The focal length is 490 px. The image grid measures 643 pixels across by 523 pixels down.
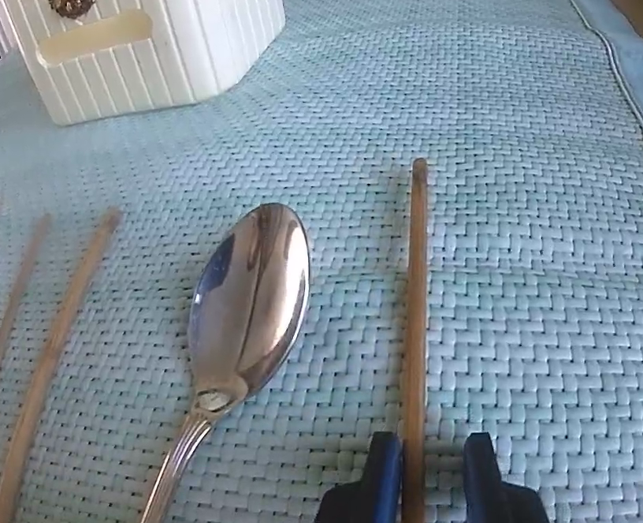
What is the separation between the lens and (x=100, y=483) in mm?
132

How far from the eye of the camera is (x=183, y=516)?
0.12 m

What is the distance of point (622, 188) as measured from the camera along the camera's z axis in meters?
0.17

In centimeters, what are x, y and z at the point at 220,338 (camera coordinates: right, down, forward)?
(-3.0, 2.2, 13.9)

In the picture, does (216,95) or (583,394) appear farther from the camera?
(216,95)

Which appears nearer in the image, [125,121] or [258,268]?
[258,268]

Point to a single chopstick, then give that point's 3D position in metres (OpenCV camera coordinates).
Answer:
(414, 325), at (0.028, 0.019, 0.145)

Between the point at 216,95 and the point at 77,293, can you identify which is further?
the point at 216,95

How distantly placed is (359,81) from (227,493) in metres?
0.21

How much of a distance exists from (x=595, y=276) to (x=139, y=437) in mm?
163

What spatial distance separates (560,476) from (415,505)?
0.04m

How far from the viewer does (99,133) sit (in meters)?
0.28

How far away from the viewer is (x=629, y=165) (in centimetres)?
17.9

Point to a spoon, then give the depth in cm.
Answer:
[248,310], 14.0 cm

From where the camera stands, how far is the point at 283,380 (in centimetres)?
14.5

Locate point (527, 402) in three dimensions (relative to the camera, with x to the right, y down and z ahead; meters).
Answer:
(0.057, 0.039, 0.122)

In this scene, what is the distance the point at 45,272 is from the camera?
8.03 inches

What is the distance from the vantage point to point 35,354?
17.3 centimetres

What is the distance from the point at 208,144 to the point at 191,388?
0.13 metres
